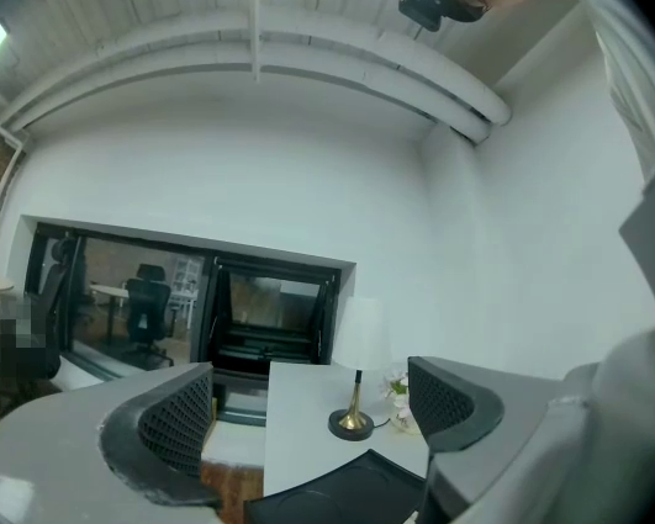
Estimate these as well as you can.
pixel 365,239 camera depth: 44.9 inches
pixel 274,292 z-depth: 52.6 inches
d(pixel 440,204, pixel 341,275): 34.7 inches
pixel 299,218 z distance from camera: 41.7 inches
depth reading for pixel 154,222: 32.7 inches
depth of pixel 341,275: 51.4 inches
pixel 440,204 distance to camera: 47.6 inches
